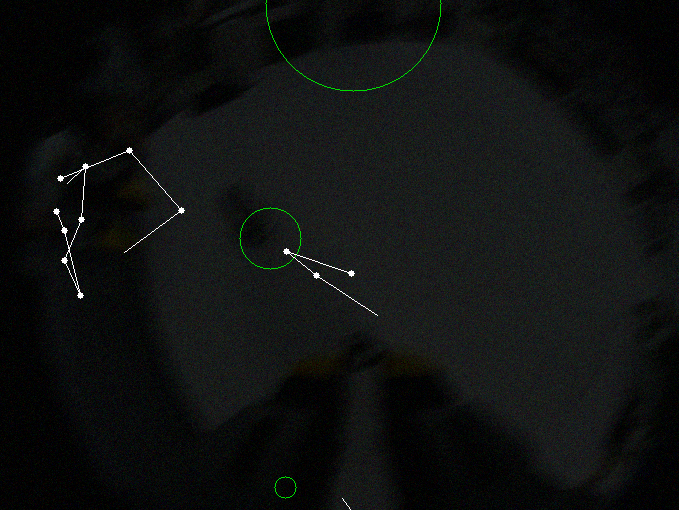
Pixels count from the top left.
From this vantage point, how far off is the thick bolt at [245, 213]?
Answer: ~6.5 inches
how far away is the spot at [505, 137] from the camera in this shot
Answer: ~10.7 inches
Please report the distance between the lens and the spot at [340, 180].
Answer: ~9.0 inches
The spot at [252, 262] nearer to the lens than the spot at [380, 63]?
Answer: yes
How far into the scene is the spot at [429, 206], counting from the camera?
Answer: ~8.7 inches
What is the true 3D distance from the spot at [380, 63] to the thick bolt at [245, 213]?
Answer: ~16.7 inches
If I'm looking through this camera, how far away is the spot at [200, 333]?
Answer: ~6.9 inches
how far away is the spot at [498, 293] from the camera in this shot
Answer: ~7.6 inches
